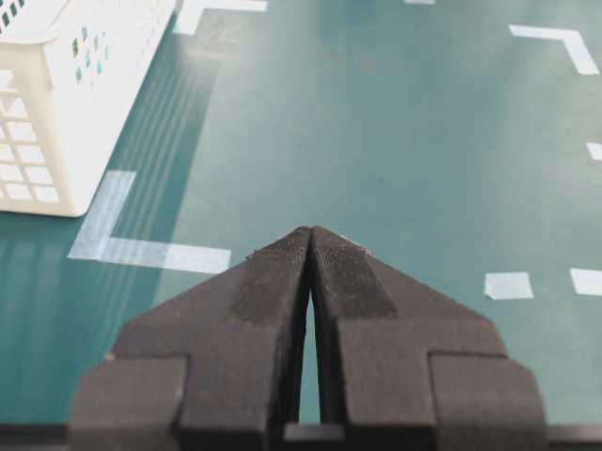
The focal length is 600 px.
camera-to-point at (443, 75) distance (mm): 472
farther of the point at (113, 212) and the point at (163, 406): point at (113, 212)
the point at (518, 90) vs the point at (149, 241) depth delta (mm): 127
